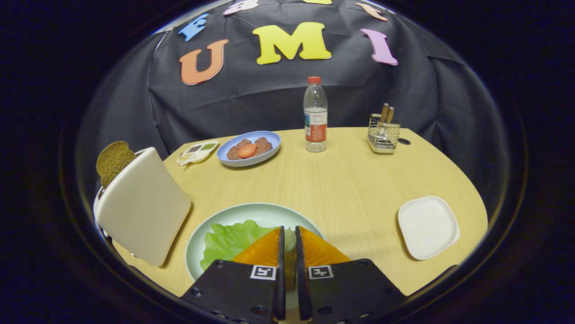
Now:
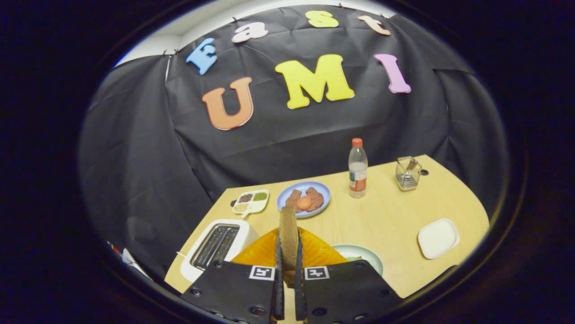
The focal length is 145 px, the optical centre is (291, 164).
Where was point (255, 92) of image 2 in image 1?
[229, 50]
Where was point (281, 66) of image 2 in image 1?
[259, 29]
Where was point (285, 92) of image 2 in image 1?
[258, 49]
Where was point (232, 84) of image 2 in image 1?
[209, 46]
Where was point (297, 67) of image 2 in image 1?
[275, 30]
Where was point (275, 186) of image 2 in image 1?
[228, 138]
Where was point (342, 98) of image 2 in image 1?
[317, 58]
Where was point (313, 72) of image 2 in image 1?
[290, 34]
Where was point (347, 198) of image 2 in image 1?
[301, 151]
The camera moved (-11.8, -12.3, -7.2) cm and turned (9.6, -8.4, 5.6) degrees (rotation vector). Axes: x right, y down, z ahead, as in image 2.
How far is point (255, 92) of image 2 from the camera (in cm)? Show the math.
In image 1: (229, 50)
Lens distortion: too large to triangulate
Depth by eye: about 68.0 cm
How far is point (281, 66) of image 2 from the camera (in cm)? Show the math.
In image 1: (259, 29)
Lens distortion: too large to triangulate
Depth by eye: about 59.8 cm
